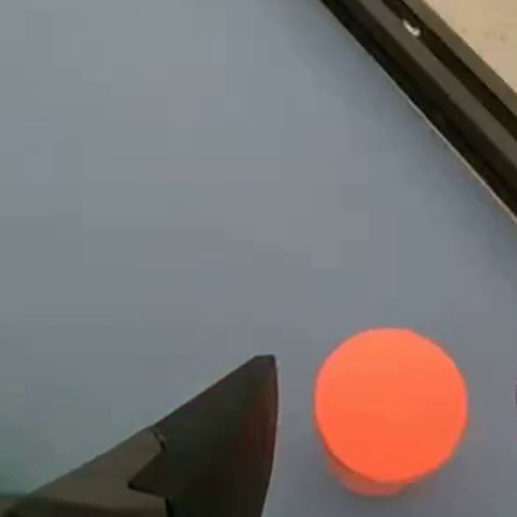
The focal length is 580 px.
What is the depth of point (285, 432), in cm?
15.9
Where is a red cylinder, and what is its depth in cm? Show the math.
Pixel: (389, 406)
Edges: (319, 432), (465, 383)
Apparent span = sqrt((465 - 319)^2 + (432 - 383)^2) = 154 px
Physical span ≈ 2.7 cm
Depth = focal length * physical span / apparent span = 580 * 2.7 / 154 = 10.2 cm
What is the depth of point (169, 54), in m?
0.208
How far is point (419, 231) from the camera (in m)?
0.182
